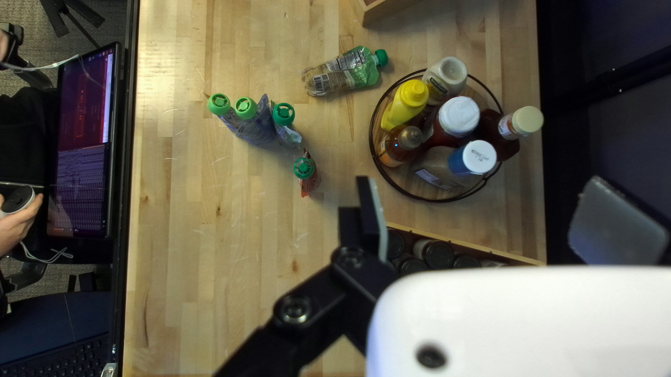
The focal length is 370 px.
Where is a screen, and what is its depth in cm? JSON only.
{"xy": [82, 142], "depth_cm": 71.0}
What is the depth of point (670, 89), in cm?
62.2
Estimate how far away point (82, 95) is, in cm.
72.3
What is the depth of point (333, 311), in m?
0.108
